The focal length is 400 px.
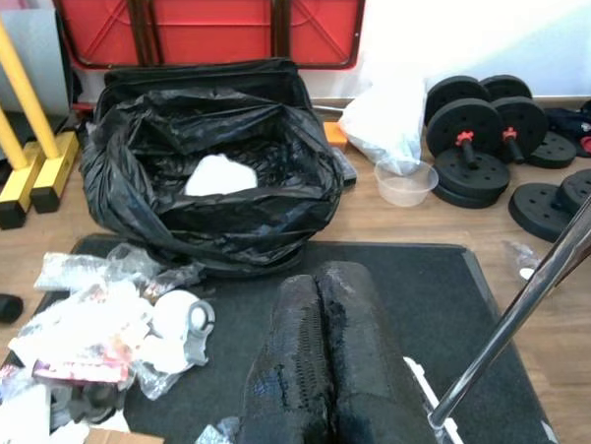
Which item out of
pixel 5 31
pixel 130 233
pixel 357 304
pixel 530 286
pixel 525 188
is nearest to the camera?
pixel 357 304

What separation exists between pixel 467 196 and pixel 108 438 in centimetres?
92.4

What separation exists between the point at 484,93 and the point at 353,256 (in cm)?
69.3

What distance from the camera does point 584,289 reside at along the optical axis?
865 millimetres

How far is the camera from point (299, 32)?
1.132 meters

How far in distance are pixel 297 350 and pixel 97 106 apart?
0.941 metres

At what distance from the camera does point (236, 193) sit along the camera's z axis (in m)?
0.752

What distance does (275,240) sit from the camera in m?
0.796

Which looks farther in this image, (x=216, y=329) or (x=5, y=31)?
(x=5, y=31)

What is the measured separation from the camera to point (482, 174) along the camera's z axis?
1.046 metres

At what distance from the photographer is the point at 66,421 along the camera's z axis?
60.7 cm

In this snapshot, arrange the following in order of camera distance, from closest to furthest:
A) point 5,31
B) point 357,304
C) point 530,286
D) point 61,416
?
1. point 357,304
2. point 530,286
3. point 61,416
4. point 5,31

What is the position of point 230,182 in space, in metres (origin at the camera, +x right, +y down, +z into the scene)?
(-0.142, -0.087, 0.882)

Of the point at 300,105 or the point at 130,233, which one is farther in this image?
the point at 300,105

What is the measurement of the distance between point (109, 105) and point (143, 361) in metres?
0.558

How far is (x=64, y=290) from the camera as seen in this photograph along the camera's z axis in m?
0.809

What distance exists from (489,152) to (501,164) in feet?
0.250

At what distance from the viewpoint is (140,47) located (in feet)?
3.508

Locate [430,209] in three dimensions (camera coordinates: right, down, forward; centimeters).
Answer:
(35.3, -3.3, 104.0)

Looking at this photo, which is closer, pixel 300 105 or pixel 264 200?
pixel 264 200

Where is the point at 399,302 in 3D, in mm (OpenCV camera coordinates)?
(213, 164, 810)

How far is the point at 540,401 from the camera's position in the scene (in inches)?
26.83

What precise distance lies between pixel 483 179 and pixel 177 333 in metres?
0.829
